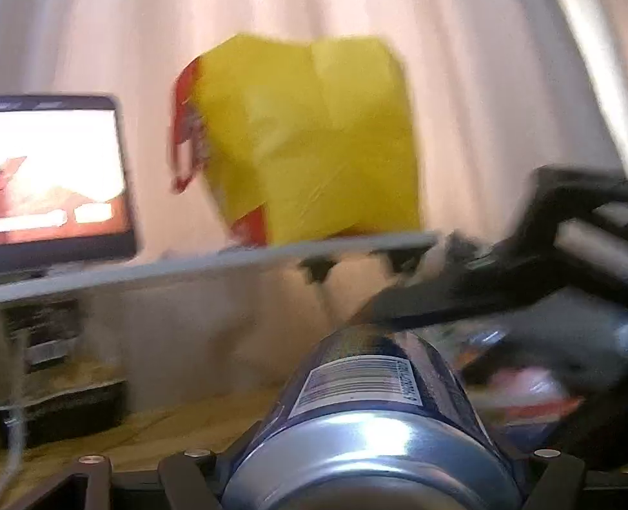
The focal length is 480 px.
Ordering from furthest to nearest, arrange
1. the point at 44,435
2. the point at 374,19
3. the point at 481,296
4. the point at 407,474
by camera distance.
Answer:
the point at 374,19 → the point at 44,435 → the point at 481,296 → the point at 407,474

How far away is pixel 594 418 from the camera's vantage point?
0.544 ft

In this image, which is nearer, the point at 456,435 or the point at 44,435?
the point at 456,435

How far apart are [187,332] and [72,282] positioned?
0.483m

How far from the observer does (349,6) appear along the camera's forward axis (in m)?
0.889

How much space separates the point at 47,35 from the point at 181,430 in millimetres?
713

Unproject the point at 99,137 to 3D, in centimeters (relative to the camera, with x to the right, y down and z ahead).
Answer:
(-19.8, -11.1, 40.6)

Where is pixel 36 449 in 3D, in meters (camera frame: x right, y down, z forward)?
(-0.407, 0.259, 0.568)

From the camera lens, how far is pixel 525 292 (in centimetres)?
14.1

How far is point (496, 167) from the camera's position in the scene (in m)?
0.952

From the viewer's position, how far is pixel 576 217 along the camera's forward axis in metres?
0.134

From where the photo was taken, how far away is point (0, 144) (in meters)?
0.344

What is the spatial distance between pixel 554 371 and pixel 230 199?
1.752 ft

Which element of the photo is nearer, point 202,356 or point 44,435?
point 44,435

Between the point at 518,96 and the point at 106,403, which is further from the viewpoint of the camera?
the point at 518,96

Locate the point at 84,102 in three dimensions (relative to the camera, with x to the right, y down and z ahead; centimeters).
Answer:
(-22.1, -15.0, 41.1)

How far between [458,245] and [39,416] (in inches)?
30.09

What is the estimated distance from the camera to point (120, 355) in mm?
745

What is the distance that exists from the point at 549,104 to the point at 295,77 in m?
0.815

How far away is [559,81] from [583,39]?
24.0 centimetres

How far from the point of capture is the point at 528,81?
3.279 ft

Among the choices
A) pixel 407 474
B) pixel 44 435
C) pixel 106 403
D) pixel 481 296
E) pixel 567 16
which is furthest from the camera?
pixel 567 16

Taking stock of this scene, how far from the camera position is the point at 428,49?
3.110 feet
